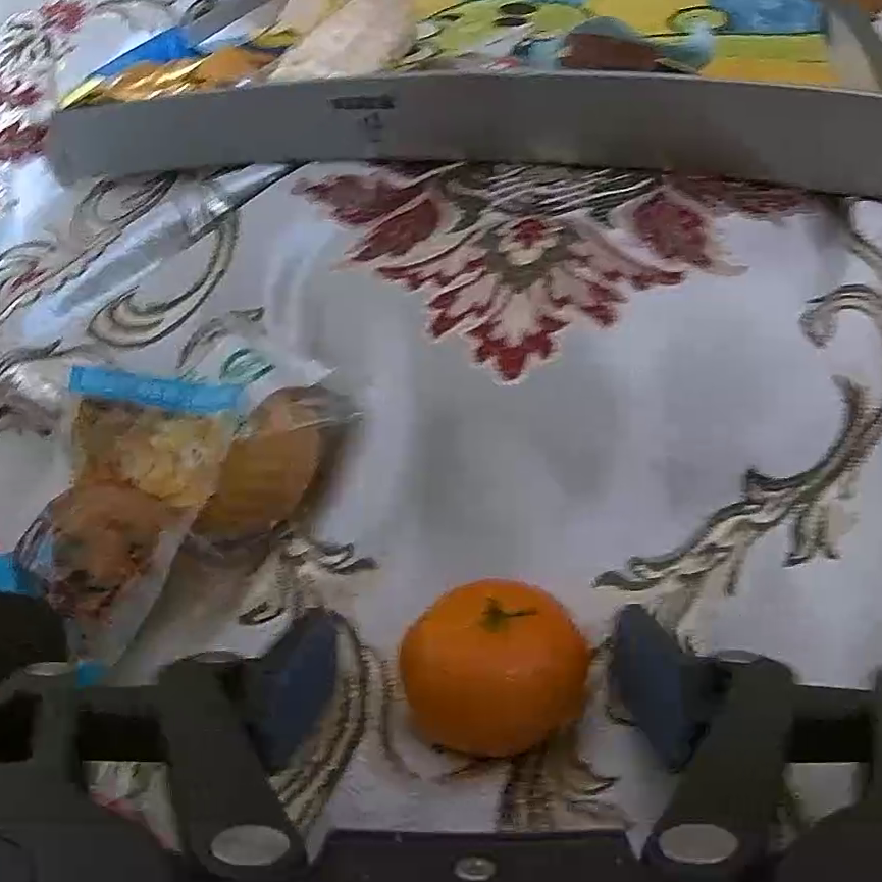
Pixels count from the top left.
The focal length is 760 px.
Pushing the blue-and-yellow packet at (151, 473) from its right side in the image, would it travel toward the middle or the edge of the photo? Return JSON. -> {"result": "the edge"}
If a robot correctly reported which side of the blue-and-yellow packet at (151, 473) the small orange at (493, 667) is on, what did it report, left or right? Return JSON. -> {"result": "right"}
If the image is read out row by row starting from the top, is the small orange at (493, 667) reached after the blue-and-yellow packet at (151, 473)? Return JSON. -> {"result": "yes"}
